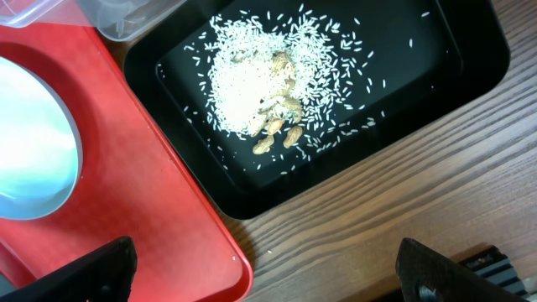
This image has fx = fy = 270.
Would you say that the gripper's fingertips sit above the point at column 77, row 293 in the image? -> yes
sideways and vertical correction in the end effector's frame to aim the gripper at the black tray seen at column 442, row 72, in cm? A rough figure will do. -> 16 right and 3 up
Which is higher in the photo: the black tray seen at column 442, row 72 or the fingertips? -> the black tray seen at column 442, row 72
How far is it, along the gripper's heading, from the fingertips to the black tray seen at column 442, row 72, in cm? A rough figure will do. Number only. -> 18
